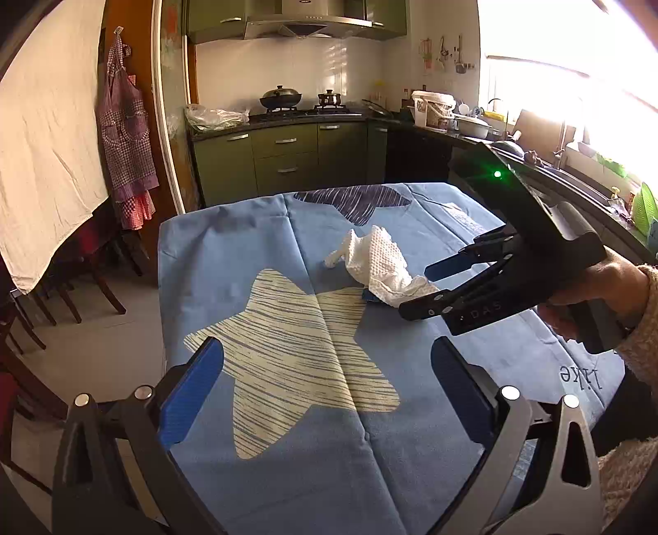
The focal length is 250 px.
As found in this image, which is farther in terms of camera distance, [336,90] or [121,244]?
[336,90]

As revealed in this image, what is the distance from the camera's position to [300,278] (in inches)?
12.48

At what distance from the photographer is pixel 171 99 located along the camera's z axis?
3.156 ft

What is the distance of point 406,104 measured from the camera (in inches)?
65.46

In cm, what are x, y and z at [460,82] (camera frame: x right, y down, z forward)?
(96.9, -135.9, 126.2)

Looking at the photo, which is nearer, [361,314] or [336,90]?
[361,314]

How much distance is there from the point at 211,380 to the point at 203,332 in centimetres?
18.1

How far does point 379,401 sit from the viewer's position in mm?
191

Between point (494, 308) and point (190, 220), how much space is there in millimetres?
480

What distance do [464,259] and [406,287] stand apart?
7.0 cm

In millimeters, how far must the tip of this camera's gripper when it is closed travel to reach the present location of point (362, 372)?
107

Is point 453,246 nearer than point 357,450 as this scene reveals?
No

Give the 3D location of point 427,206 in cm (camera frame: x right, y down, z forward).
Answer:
(20.5, -12.7, 47.3)

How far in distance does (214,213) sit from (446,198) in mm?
480

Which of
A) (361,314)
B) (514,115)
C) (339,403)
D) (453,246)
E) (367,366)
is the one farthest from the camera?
(514,115)

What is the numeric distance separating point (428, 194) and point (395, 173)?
3.901 ft

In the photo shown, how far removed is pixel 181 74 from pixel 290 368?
1.900m

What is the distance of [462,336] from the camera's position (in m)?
0.238

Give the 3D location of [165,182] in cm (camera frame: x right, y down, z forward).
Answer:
(-77.1, -41.7, 98.7)

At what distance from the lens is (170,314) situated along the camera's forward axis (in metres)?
0.281

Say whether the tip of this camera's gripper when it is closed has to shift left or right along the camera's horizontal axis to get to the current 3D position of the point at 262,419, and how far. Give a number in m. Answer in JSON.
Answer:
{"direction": "left", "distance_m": 0.052}

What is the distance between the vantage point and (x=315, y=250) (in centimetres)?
36.7

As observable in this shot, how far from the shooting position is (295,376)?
0.701ft

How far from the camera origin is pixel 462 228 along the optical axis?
0.418 metres

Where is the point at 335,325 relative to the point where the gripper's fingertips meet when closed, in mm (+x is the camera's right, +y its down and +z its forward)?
(10, 23, 128)

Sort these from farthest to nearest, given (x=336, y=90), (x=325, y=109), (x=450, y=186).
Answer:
(x=336, y=90)
(x=325, y=109)
(x=450, y=186)

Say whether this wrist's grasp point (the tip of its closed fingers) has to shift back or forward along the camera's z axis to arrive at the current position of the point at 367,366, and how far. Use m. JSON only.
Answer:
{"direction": "forward", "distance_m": 0.089}
